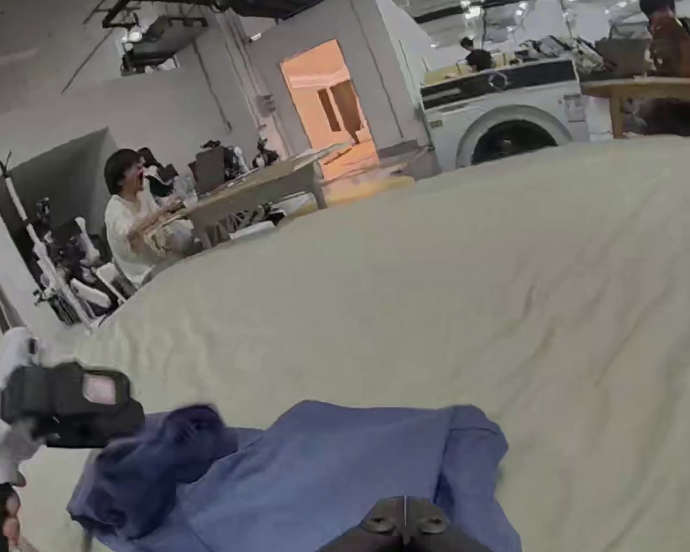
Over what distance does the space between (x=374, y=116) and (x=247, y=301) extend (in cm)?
597.1

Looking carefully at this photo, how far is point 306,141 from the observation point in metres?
6.369

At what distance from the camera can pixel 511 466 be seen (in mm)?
188

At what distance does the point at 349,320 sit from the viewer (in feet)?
1.433

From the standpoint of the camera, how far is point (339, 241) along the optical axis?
2.484 ft

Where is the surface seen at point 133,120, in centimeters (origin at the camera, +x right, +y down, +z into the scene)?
(-310.4, -234.4, 457.4)

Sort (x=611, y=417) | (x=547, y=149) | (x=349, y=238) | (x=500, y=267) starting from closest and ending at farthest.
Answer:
(x=611, y=417) → (x=500, y=267) → (x=349, y=238) → (x=547, y=149)

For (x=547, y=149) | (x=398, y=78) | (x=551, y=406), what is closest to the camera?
(x=551, y=406)

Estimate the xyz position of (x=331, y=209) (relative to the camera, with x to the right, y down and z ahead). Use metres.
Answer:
(-0.044, -0.212, 1.155)

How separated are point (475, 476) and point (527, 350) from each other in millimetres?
138

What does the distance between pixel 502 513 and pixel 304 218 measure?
1103mm

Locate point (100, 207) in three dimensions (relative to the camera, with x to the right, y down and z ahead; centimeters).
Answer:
(-374.1, -117.3, 484.7)

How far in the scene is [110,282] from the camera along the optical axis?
2046 mm

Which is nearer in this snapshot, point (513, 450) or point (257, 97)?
point (513, 450)

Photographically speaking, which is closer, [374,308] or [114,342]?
[374,308]

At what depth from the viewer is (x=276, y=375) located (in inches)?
15.42

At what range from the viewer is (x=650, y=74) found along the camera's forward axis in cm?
102.2

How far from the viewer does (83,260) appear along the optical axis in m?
2.800

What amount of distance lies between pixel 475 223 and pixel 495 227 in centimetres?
4.8

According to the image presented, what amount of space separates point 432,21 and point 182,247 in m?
7.394

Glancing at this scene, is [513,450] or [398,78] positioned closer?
[513,450]

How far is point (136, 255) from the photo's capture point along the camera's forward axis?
174.6 cm

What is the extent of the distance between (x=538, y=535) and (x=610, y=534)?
41 mm
